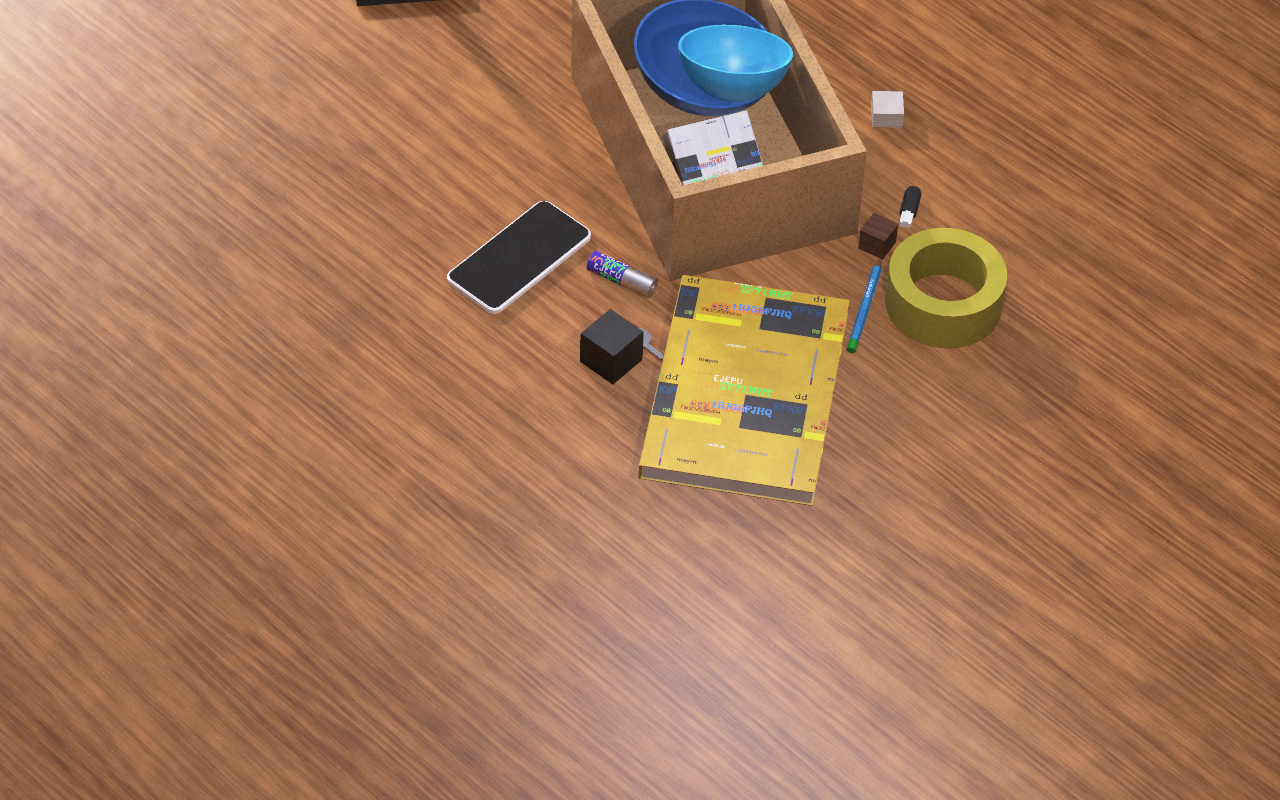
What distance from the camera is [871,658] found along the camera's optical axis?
10.047 feet

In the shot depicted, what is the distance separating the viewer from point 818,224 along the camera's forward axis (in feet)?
11.02

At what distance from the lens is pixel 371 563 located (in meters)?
3.12

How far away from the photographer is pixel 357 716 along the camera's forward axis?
3008 mm

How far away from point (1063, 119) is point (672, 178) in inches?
18.65

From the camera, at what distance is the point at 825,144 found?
337.1cm

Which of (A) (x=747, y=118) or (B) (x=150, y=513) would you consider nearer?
(B) (x=150, y=513)

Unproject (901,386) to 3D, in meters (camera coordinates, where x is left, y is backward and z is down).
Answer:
(-0.252, -3.266, -0.013)

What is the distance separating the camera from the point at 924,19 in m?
3.59

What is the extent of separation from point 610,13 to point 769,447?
0.53 metres

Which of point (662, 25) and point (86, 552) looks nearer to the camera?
point (86, 552)

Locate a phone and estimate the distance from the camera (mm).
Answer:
[518,257], 3348 mm

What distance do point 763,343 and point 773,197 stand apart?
0.483 ft

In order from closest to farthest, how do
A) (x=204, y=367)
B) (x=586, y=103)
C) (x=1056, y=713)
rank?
(x=1056, y=713) < (x=204, y=367) < (x=586, y=103)

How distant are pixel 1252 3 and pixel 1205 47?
0.09m

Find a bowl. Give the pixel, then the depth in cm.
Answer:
[734,61], 341.3 cm

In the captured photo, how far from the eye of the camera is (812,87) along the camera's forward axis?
3.37 m

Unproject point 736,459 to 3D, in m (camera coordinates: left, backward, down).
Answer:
(-0.091, -3.177, 0.056)

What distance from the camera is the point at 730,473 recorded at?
316.6cm
